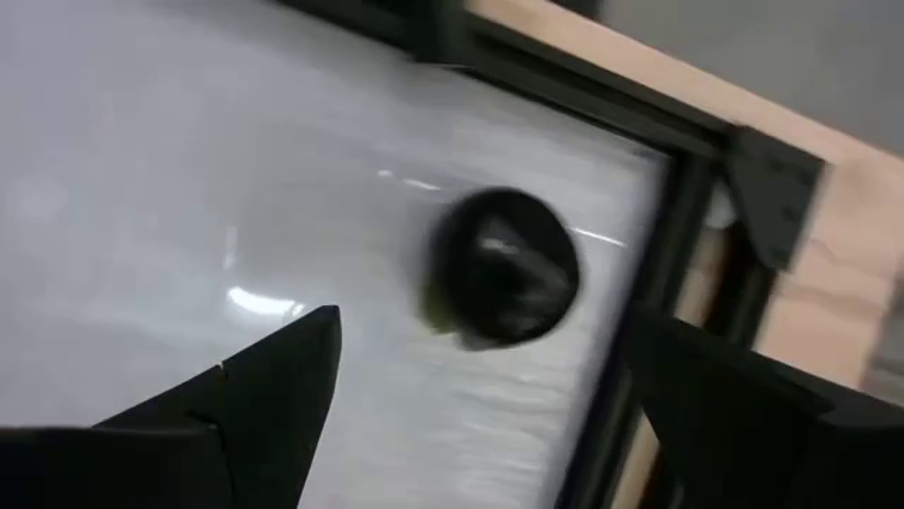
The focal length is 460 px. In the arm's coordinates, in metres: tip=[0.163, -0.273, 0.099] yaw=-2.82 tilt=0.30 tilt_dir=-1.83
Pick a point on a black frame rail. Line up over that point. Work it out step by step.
Black frame rail: at (664, 283)
Spot straight below the gripper: (444, 277)
Offset right in the image ≈ 0.114 m
Offset up in the image ≈ -0.011 m
Image right, in the arm's axes = (cos(yaw), sin(yaw)) = (cos(-2.82), sin(-2.82)) = (-0.949, -0.316)
Image up, in the arm's axes = (-sin(yaw), cos(yaw)) = (0.316, -0.949)
Move = offset right × image right + offset up × image up = 0.114 × (-0.949, -0.316) + (-0.011) × (0.316, -0.949) = (-0.112, -0.026) m
New position = tip + move = (0.163, -0.273) + (-0.112, -0.026) = (0.051, -0.299) m
Length of the move = √((-0.112)² + (-0.026)²) = 0.115 m
Already lined up (within 0.02 m)? 0.115 ≥ 0.02, so no
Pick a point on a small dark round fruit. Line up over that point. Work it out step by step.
Small dark round fruit: at (504, 269)
Spot straight below the gripper: (444, 277)
Offset right in the image ≈ 0.021 m
Offset up in the image ≈ 0.003 m
Image right, in the arm's axes = (cos(yaw), sin(yaw)) = (cos(-2.82), sin(-2.82)) = (-0.949, -0.316)
Image up, in the arm's axes = (-sin(yaw), cos(yaw)) = (0.316, -0.949)
Move = offset right × image right + offset up × image up = 0.021 × (-0.949, -0.316) + 0.003 × (0.316, -0.949) = (-0.019, -0.009) m
New position = tip + move = (0.163, -0.273) + (-0.019, -0.009) = (0.144, -0.282) m
Length of the move = √((-0.019)² + (-0.009)²) = 0.021 m
Already lined up (within 0.02 m)? 0.021 ≥ 0.02, so no
